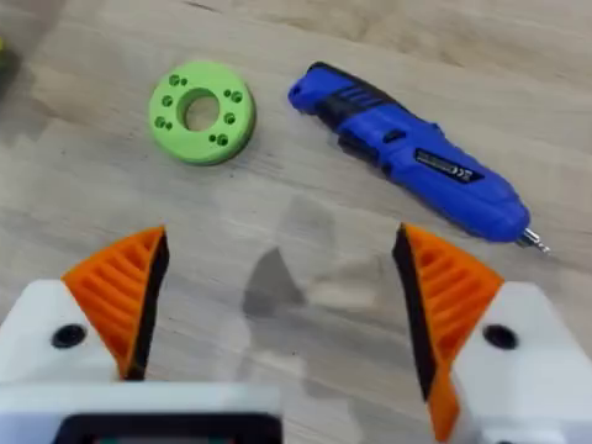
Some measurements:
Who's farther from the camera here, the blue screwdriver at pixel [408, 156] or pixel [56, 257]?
pixel [56, 257]
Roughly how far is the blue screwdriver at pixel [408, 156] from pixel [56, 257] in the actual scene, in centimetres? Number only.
31.6
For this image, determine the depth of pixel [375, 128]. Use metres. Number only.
0.341
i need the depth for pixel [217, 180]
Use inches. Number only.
15.3
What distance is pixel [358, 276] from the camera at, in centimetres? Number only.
37.1
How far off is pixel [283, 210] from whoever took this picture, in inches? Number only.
15.0
